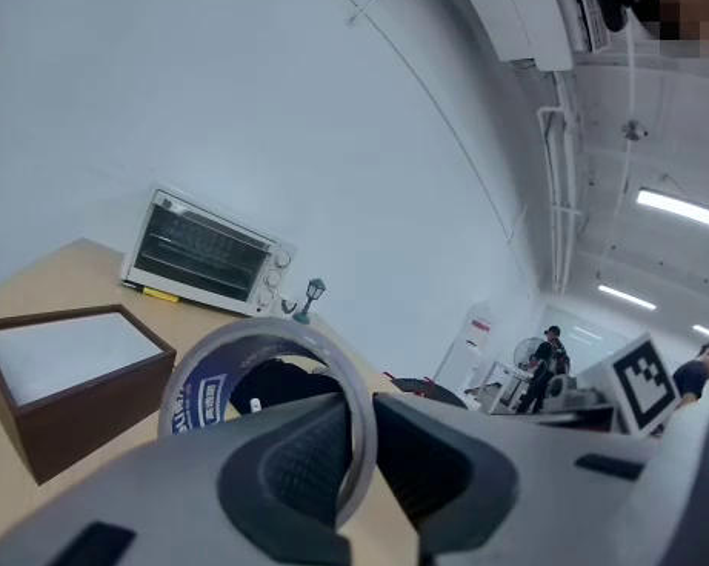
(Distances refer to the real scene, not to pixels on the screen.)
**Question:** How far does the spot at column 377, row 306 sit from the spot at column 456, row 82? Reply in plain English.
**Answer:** The spot at column 456, row 82 and the spot at column 377, row 306 are 1566 millimeters apart.

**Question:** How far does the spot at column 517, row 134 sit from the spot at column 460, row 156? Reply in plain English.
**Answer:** The spot at column 460, row 156 and the spot at column 517, row 134 are 1174 millimeters apart.

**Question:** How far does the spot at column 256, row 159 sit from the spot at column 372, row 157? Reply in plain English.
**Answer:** The spot at column 372, row 157 and the spot at column 256, row 159 are 545 millimeters apart.

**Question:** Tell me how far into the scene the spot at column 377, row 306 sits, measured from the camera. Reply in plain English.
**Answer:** The z-distance from the camera to the spot at column 377, row 306 is 1376 millimeters.

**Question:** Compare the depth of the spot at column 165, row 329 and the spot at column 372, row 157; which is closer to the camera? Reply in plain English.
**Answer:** Depth-wise, of the spot at column 165, row 329 and the spot at column 372, row 157, the nearer is the spot at column 165, row 329.

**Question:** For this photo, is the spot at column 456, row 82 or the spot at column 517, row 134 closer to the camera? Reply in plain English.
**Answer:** Comparing the spot at column 456, row 82 with the spot at column 517, row 134, the nearer to the camera is the spot at column 456, row 82.

